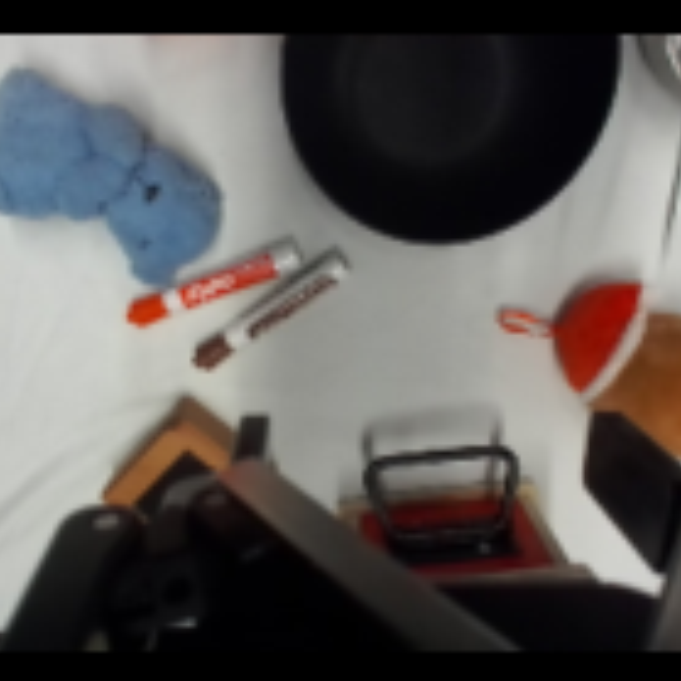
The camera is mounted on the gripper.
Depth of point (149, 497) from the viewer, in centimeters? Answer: 40.9 cm from the camera.
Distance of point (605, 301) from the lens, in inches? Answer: It's about 15.1 in away.
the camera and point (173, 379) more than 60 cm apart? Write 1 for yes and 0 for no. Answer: 0
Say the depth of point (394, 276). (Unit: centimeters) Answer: Close to 39.9 cm.
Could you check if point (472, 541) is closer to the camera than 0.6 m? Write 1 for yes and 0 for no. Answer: 1
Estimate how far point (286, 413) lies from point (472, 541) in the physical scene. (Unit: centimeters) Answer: ~15.4 cm
